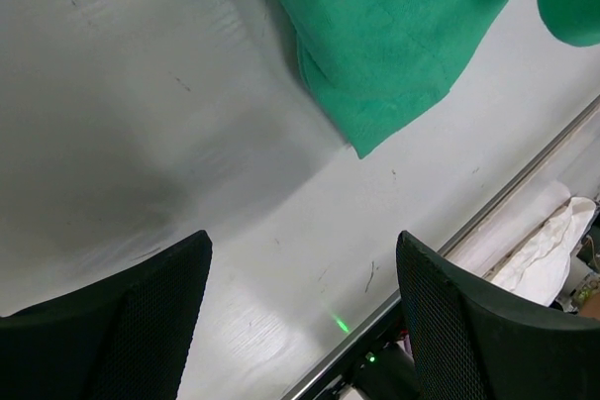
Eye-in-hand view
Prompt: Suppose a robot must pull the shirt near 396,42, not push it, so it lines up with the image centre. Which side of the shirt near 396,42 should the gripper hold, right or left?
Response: left

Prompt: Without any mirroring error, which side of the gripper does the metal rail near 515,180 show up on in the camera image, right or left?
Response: right

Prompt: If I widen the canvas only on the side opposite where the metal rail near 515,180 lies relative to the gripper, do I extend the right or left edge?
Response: left

